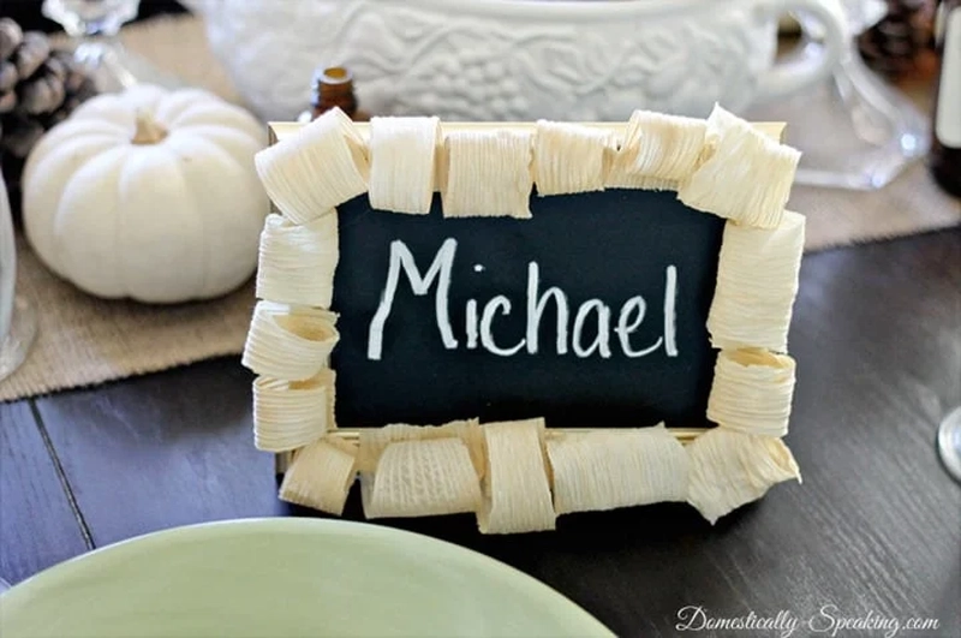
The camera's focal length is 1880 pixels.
farther from camera: the surface at column 161, row 24 than the chalkboard place card? Answer yes or no.

yes

farther from camera: the surface at column 488, row 64 than the corn husk frame? Answer yes or no.

yes

What depth does the camera see the white pumpkin at, in millimeters?

717

Let me check the distance from the chalkboard place card at column 527, row 314 to the white pumpkin at column 148, row 196. Measure in millimeters.

176

I'd like the distance from the camera to the surface at column 53, row 427. Measure in millimeters.

679

How far away does the surface at column 751, row 489 sit from the point where this was shot, in millimeters?

642

What's the length of the vector from the corn husk frame at column 527, row 448 to the surface at column 488, row 64, in millimeters?

174

